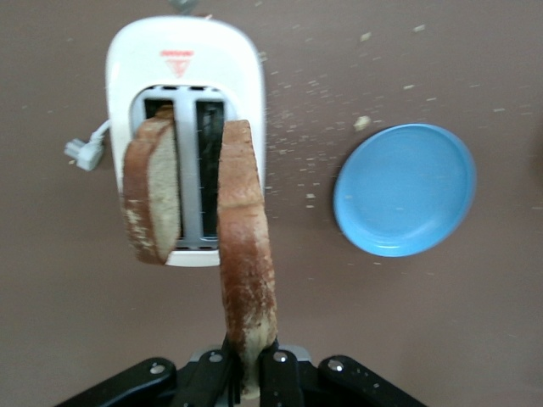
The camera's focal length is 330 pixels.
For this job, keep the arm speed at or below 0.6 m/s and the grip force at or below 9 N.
camera to the bread slice at column 246, row 262 distance pls roughly 0.11 m
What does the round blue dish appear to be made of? It seems to be made of plastic.
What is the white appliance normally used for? Toasting bread.
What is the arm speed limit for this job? 0.6 m/s
How much is the distance from the surface at column 43, row 326 to the bread slice at column 246, row 262? roughly 0.57 m
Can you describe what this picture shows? A black gripper holds a slice of bread near a white toaster with another slice resting on it, and a blue plate sits to the right on a brown surface scattered with crumbs.
